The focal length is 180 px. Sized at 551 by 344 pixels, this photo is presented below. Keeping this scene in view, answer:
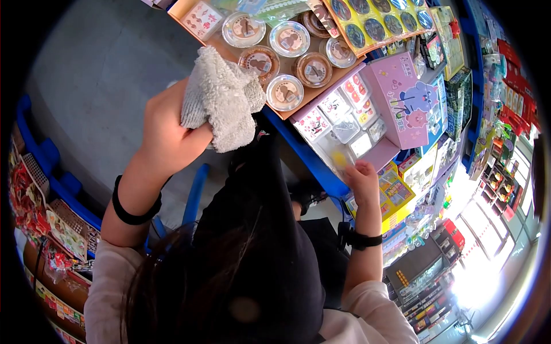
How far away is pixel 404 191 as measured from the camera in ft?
1.466

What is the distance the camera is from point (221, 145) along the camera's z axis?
179 mm

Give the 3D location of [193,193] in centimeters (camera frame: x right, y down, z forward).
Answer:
(-23.4, 4.3, 45.9)

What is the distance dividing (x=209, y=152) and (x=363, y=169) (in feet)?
1.436

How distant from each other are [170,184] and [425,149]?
0.892m

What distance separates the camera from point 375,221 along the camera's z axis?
33.0 cm

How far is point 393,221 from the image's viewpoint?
47.2 cm

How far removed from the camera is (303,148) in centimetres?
39.7

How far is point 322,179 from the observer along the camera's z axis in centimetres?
47.2

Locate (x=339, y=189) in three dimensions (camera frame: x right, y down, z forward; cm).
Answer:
(19.5, 3.6, 52.3)

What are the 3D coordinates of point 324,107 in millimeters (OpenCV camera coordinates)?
(90, -132, 300)

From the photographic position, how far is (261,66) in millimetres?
219

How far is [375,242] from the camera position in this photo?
326 mm

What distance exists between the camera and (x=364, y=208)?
0.345m
